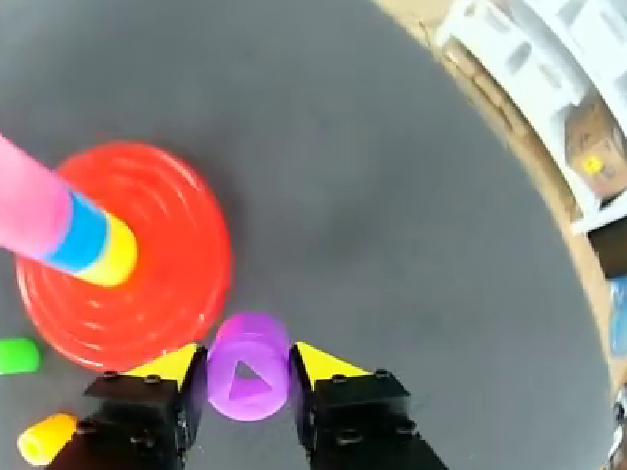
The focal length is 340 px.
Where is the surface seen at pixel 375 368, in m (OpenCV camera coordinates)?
(0.050, 0.102, 0.241)

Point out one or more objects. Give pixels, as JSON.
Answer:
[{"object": "purple cylinder", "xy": [248, 368]}]

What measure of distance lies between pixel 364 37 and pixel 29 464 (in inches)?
21.27

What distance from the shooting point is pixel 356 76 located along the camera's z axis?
296mm

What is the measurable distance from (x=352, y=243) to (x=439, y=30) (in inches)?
60.11

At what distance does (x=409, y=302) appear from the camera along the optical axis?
0.845 feet

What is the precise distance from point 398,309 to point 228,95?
22.8cm

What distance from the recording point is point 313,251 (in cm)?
25.0

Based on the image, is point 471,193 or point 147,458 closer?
point 147,458

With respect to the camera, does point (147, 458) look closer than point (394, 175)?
Yes

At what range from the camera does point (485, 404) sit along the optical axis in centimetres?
25.3

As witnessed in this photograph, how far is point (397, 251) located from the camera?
26.4 centimetres

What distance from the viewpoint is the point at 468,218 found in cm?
28.6

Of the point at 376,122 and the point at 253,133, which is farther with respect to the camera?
the point at 376,122

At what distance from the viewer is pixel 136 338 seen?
7.43 inches

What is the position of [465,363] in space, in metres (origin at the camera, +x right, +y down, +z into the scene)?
(0.136, 0.111, 0.257)

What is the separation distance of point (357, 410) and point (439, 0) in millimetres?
2086

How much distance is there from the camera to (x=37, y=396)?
0.581 feet
